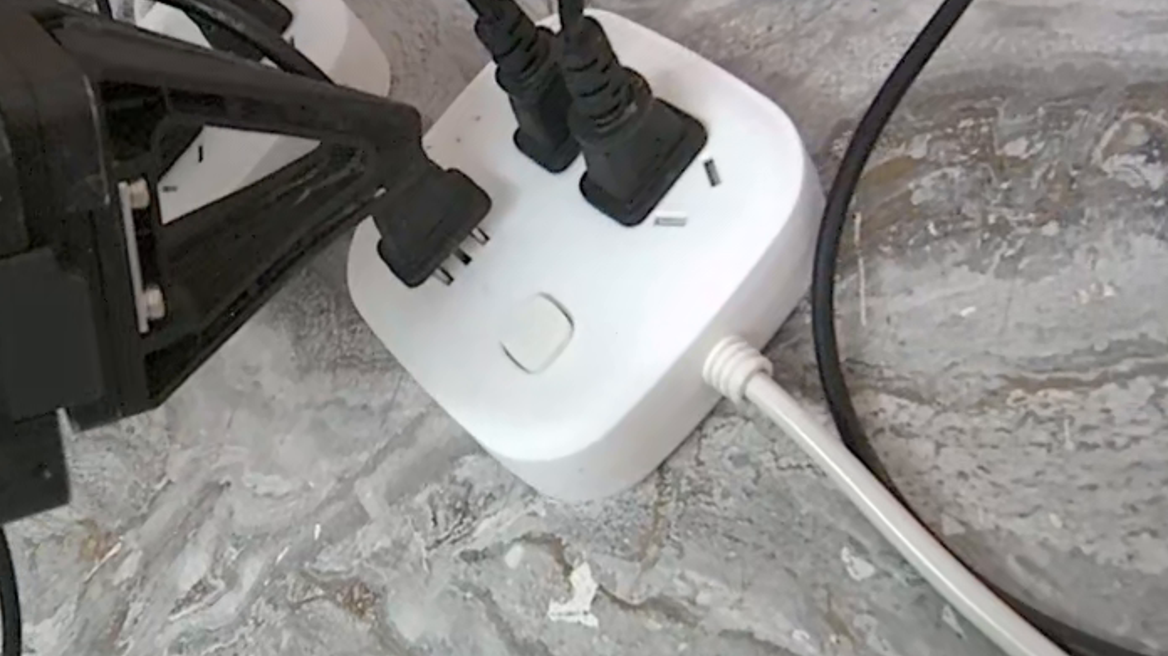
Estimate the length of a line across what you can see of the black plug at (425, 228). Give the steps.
Real size ≈ 2.7 cm
Edge pixels: (386, 267), (472, 182)
Apparent size = √((472 − 386)² + (267 − 182)²) = 121 px
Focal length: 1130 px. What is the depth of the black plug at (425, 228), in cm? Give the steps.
Depth = focal length × real size ÷ apparent size = 1130 × 2.7 ÷ 121 = 25.2 cm
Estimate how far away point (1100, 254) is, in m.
0.233
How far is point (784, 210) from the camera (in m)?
0.237
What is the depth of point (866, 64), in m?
0.280
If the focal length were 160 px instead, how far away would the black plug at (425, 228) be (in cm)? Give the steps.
Depth = focal length × real size ÷ apparent size = 160 × 2.7 ÷ 121 = 3.6 cm
